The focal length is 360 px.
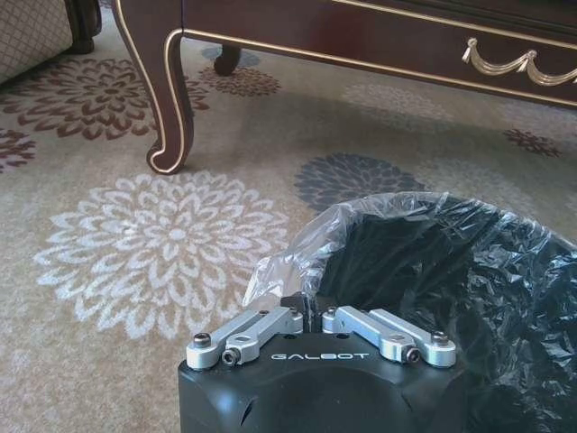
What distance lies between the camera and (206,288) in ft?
1.944

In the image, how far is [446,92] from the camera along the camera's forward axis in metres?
1.643

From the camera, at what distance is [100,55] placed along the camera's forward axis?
4.173ft

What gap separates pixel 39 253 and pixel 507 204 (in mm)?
1082

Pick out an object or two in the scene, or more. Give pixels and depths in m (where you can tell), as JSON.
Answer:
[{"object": "liner bag", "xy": [297, 262]}, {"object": "curved table leg", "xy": [169, 100], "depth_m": 0.704}, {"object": "black bin", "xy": [433, 299]}]

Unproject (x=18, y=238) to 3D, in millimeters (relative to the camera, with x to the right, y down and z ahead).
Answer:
(-467, 30, 605)

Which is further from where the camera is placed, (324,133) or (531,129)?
(531,129)

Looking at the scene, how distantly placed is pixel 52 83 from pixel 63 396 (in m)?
0.976

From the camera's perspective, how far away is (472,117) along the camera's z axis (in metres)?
1.442

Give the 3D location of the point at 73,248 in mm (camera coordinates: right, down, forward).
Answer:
(-374, 47, 608)

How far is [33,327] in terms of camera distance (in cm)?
49.2

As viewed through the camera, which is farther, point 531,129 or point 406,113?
point 531,129

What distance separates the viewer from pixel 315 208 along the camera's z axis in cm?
80.7

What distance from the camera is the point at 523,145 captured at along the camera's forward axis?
1.302 m

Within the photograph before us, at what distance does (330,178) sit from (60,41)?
37.77 inches

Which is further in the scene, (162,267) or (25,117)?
(25,117)

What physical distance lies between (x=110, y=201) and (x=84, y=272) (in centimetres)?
18.6

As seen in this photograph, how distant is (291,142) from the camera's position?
1.022m
